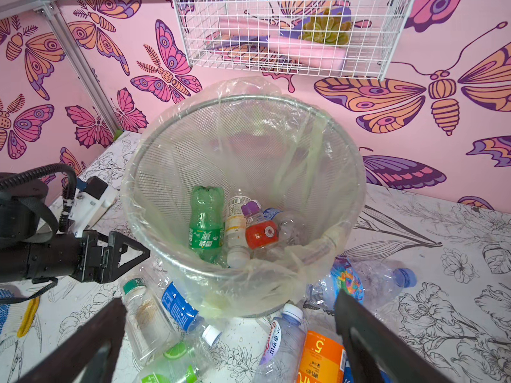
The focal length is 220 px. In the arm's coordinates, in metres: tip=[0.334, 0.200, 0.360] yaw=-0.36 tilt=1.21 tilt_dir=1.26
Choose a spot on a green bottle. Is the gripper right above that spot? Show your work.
Green bottle: at (204, 224)
Going straight down, the gripper lands at: (258, 377)
Error right in the picture ≈ -0.069 m
Error up in the picture ≈ 0.176 m
Picture right, in the arm's axes = (cos(yaw), sin(yaw)) = (cos(-0.36), sin(-0.36)) = (0.936, -0.352)
Picture up, in the arm's axes = (-sin(yaw), cos(yaw)) = (0.352, 0.936)
Move = error right * picture right + error up * picture up = -0.069 * (0.936, -0.352) + 0.176 * (0.352, 0.936) = (-0.003, 0.189) m
Target = tip + move = (0.334, 0.200) + (-0.003, 0.189) = (0.331, 0.389) m
Distance to move = sqrt((-0.003)^2 + 0.189^2) = 0.189 m
Lined up (within 0.02 m)? 0.189 >= 0.02, so no
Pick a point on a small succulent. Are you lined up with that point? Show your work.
Small succulent: at (326, 29)
Going straight down, the gripper lands at: (258, 377)
Error right in the picture ≈ 0.122 m
Error up in the picture ≈ 0.293 m
Picture right, in the arm's axes = (cos(yaw), sin(yaw)) = (cos(-0.36), sin(-0.36)) = (0.936, -0.352)
Picture up, in the arm's axes = (-sin(yaw), cos(yaw)) = (0.352, 0.936)
Move = error right * picture right + error up * picture up = 0.122 * (0.936, -0.352) + 0.293 * (0.352, 0.936) = (0.217, 0.231) m
Target = tip + move = (0.334, 0.200) + (0.217, 0.231) = (0.551, 0.431) m
Distance to move = sqrt(0.217^2 + 0.231^2) = 0.317 m
Lined up (within 0.02 m)? 0.317 >= 0.02, so no
